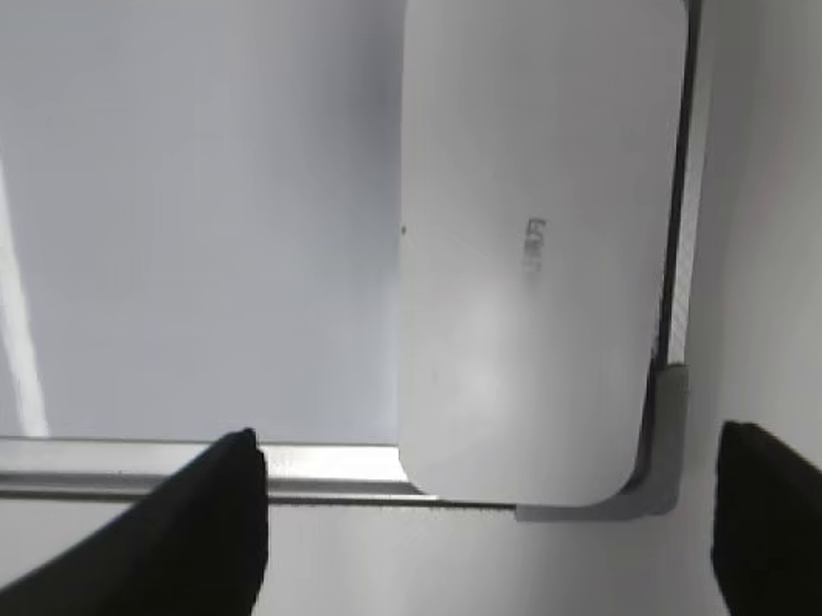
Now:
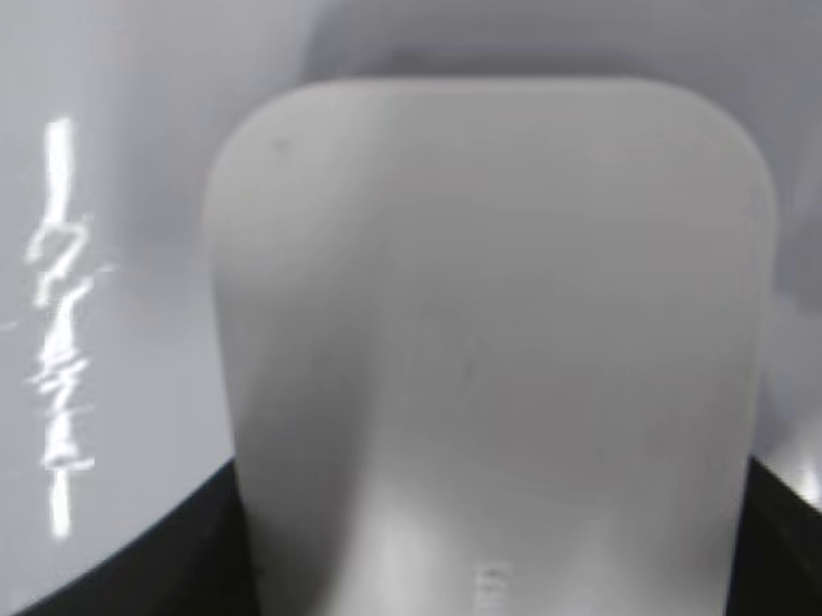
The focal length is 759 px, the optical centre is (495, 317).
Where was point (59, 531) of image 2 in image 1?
out of view
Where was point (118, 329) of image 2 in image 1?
out of view
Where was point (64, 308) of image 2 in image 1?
out of view
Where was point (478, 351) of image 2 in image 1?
out of view
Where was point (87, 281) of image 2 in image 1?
out of view
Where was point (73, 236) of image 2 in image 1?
out of view
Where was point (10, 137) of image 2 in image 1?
out of view
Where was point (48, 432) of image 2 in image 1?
out of view
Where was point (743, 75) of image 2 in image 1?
out of view
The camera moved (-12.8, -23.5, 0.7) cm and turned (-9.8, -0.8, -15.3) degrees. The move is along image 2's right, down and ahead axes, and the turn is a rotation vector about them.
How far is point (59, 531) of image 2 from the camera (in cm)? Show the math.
Same point in image 1: out of view, so can't triangulate
Estimated depth: about 17.0 cm
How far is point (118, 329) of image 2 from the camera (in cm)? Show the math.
Same point in image 1: out of view, so can't triangulate
Estimated depth: about 14.3 cm
